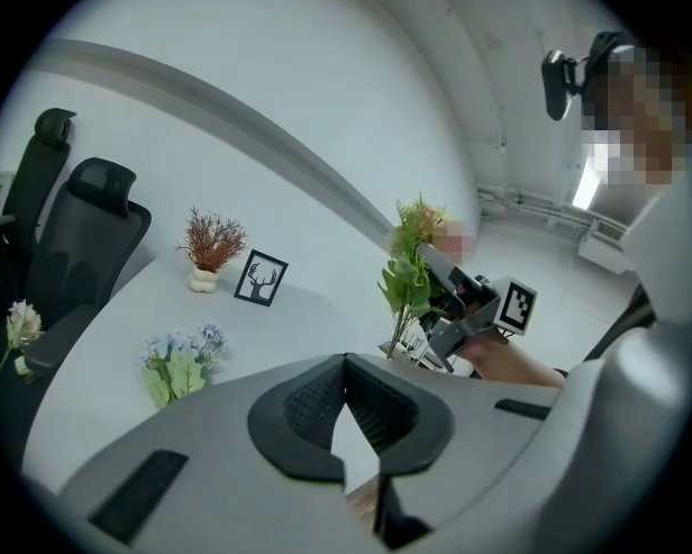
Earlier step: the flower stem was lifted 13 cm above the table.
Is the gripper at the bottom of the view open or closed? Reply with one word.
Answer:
Open
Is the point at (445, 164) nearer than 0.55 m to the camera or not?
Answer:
No.
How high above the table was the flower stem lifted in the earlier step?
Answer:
13 cm
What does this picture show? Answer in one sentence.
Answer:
A wide-angle view past a gripper shows a white table with artificial-looking flowers, a small vase and a framed deer picture, with office chairs nearby.
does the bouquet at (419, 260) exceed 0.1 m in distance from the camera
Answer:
Yes.
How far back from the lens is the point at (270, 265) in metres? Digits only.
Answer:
0.619
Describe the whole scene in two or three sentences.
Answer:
A fisheye camera looks over a grey and black gripper towards a white table holding a reddish-brown plant in a pale vase, a black-framed deer picture and a bunch of blue flowers. On the right, a second gripper device with a black-and-white marker is by a leafy green bunch of flowers, and a person's arm is visible. Black office chairs stand on the left, against a plain white wall.
